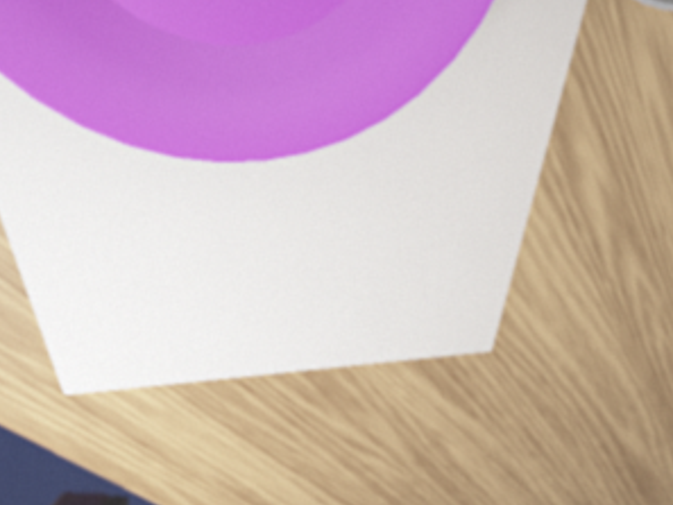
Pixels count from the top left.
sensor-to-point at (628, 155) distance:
43.8 centimetres
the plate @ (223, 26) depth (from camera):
35.0 centimetres
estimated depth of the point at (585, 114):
41.4 centimetres
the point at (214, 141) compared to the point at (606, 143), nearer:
the point at (214, 141)
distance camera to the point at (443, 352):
53.3 centimetres
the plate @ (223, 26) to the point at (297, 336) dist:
22.0 centimetres
